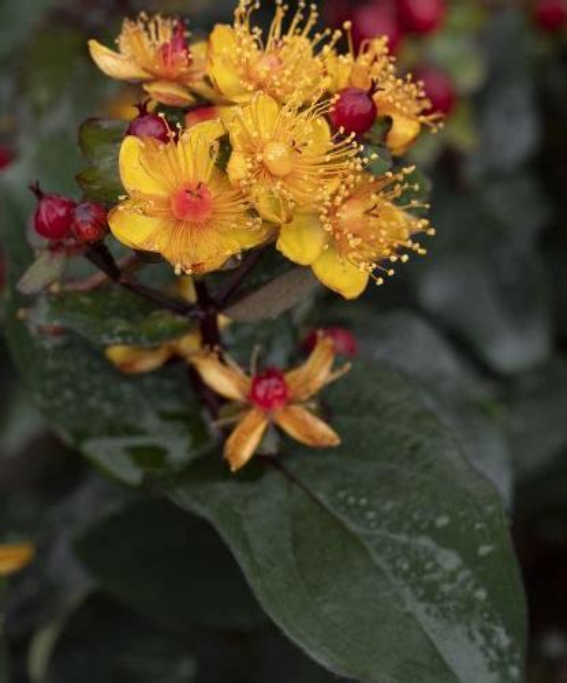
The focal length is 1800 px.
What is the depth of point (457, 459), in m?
0.320
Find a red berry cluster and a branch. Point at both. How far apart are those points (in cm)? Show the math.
Red berry cluster: at (68, 219), depth ≈ 29.0 cm
Branch: at (137, 286), depth ≈ 30.3 cm
Gap in the image plane ≈ 1.4 cm
Depth gap = 30.3 - 29.0 = 1.3 cm
Distance = √(gap in the image plane² + depth gap²) = √(1.4² + 1.3²) = 1.9 cm
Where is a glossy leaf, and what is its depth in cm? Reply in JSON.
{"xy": [168, 568], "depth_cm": 38.4}
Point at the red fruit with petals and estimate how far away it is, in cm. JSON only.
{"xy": [52, 215], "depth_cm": 29.1}
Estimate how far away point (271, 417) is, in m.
0.312
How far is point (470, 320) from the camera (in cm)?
46.9
